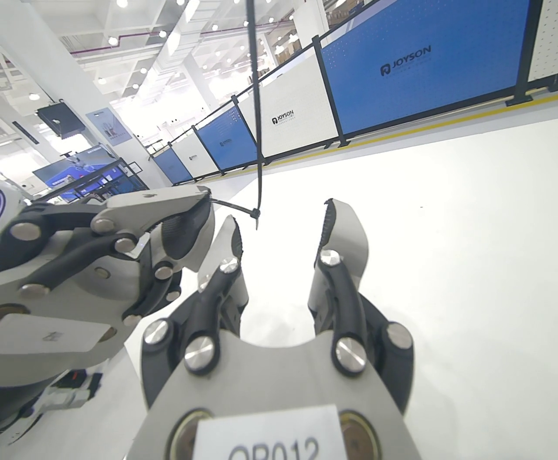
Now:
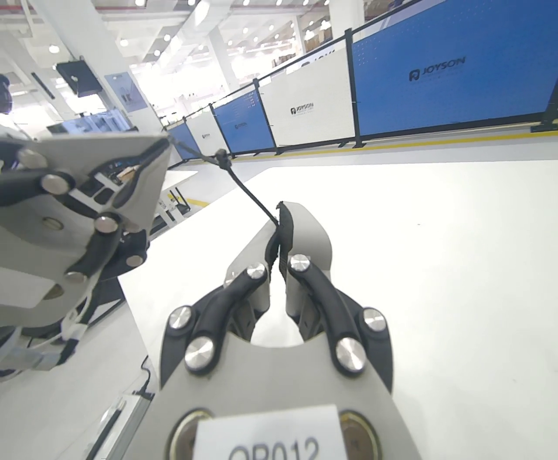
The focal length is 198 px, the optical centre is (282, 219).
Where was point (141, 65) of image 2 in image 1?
[121, 100]
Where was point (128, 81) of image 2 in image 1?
[110, 116]
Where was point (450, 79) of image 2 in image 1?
[421, 68]
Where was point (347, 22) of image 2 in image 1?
[313, 32]
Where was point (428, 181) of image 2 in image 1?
[419, 161]
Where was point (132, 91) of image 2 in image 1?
[115, 125]
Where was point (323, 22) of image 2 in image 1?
[291, 36]
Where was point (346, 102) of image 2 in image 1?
[325, 105]
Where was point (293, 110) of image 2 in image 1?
[274, 120]
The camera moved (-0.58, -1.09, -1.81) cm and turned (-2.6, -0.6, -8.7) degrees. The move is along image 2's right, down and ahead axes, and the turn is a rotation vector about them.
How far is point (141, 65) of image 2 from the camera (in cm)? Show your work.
In image 1: (121, 100)
Lens distortion: too large to triangulate
Depth by eye ≈ 503.1 cm
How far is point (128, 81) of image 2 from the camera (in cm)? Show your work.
In image 1: (110, 116)
Lens distortion: too large to triangulate
Depth by eye ≈ 397.9 cm
